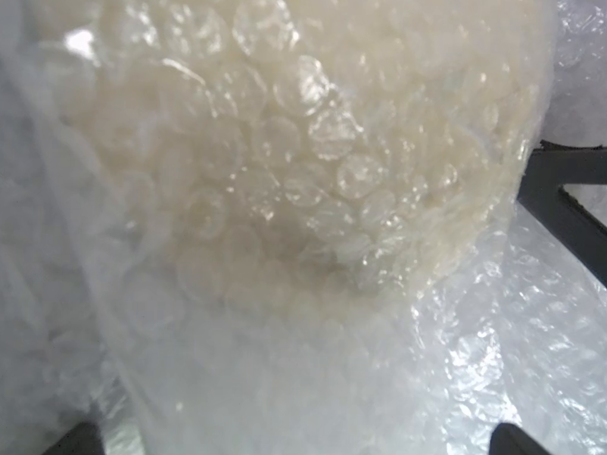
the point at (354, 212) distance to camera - 105 mm
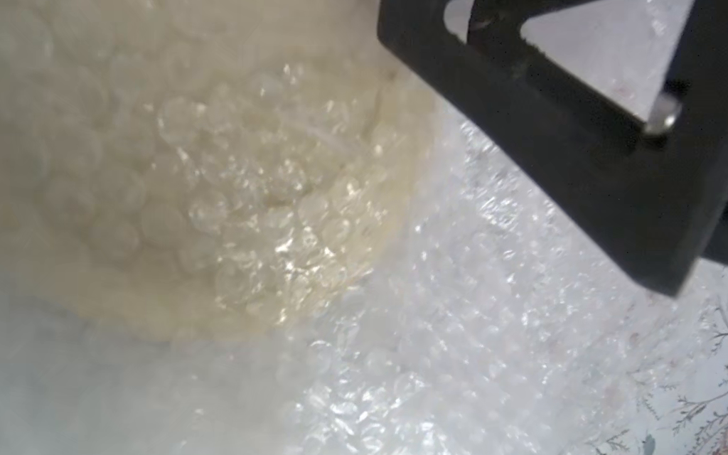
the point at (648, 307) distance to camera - 236 mm
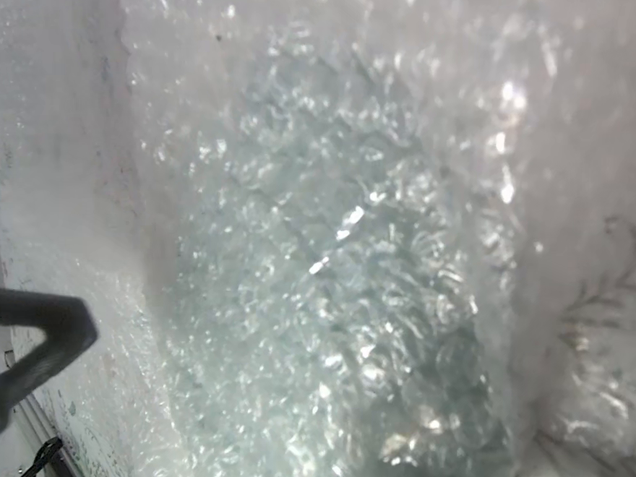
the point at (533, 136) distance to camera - 87 mm
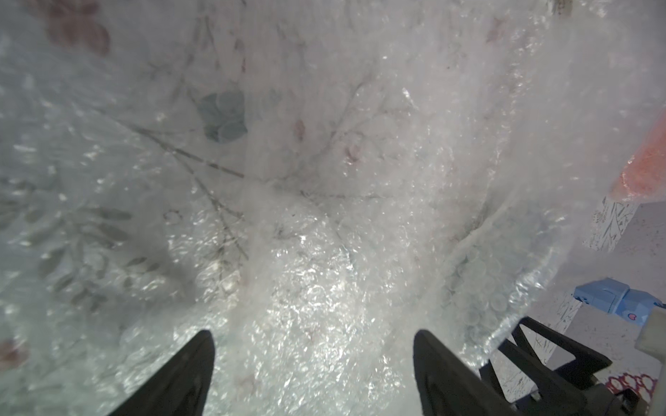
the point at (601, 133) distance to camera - 264 mm
